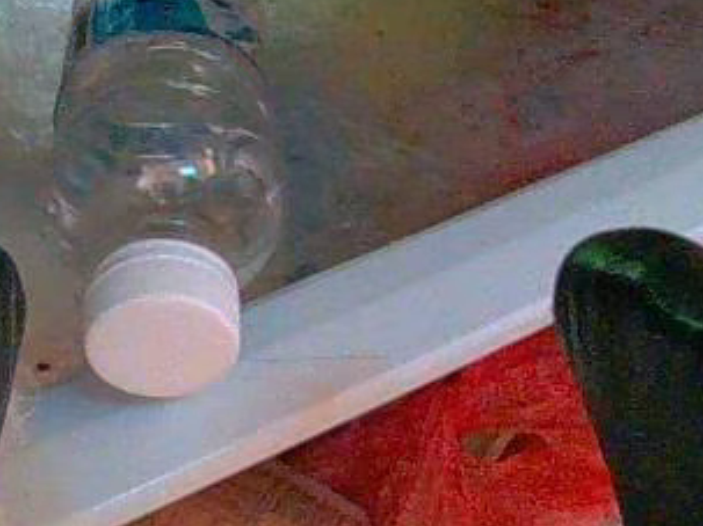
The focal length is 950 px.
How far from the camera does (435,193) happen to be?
0.27 metres

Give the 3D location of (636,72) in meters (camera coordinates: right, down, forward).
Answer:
(0.090, -0.061, 0.313)

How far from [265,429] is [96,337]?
0.04 metres

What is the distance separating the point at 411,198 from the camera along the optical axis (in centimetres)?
26.7

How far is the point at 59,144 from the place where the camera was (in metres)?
0.21

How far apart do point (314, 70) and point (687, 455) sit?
0.796ft

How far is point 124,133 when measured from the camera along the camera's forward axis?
19.6 centimetres

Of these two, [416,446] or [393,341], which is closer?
[393,341]

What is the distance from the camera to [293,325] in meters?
0.22

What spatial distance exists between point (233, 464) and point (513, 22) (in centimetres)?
20.3

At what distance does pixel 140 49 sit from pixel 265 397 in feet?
0.27

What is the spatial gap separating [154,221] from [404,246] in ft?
0.24

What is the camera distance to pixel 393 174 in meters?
0.27

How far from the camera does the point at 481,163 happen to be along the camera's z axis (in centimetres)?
27.7

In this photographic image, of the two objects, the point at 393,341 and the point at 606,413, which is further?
the point at 393,341

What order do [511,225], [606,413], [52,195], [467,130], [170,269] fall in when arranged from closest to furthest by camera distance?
[606,413], [170,269], [52,195], [511,225], [467,130]

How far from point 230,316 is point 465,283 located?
2.76 inches

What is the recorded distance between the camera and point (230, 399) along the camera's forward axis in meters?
0.20

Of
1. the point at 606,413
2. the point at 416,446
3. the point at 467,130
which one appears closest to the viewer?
the point at 606,413

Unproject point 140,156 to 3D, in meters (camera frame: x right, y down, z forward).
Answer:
(-0.044, -0.022, 0.193)

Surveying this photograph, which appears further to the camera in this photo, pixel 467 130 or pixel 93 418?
pixel 467 130

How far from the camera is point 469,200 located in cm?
26.5

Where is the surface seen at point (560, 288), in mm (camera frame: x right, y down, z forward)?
(23, 3, 111)
